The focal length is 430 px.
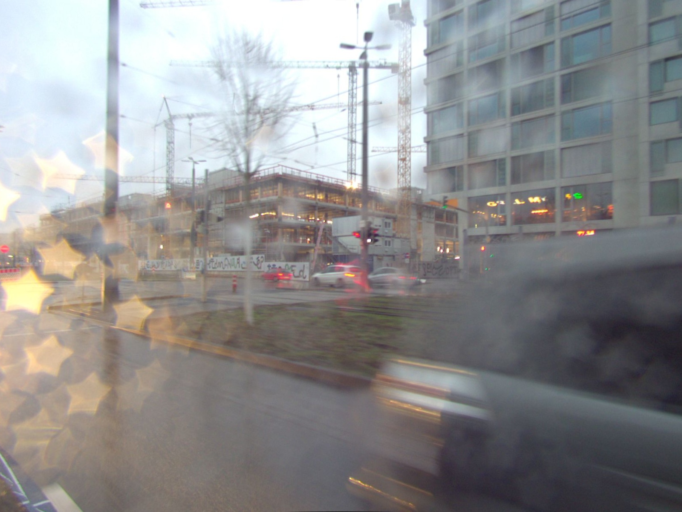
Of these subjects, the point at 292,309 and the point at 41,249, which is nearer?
the point at 292,309

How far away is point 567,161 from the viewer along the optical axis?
3592 centimetres

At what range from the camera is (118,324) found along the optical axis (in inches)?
417

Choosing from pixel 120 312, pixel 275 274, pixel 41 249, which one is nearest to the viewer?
pixel 120 312

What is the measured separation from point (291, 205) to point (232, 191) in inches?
563

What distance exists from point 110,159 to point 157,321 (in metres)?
5.23

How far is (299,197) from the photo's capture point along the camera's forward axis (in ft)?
237

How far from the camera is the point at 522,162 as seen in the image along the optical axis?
38.5 m

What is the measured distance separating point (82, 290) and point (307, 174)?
193 feet

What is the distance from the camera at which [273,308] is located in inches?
514

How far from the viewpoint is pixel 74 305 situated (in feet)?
47.6

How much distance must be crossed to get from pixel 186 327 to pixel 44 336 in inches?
116

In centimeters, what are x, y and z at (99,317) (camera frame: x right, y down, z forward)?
(-687, 169, 1217)

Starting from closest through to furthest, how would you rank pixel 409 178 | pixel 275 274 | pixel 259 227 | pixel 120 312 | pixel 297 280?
pixel 120 312 → pixel 275 274 → pixel 297 280 → pixel 259 227 → pixel 409 178

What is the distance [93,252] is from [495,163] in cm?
6286

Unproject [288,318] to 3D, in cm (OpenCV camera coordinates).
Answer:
(-138, 159, 1111)

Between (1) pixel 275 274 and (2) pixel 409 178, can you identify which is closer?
(1) pixel 275 274

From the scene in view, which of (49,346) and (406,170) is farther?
(406,170)

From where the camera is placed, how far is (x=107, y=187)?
12705mm

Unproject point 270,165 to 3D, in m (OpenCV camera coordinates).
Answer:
(-1.54, -1.92, 9.34)

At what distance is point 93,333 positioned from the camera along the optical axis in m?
9.39

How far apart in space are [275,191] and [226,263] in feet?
70.6

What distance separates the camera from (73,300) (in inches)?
642
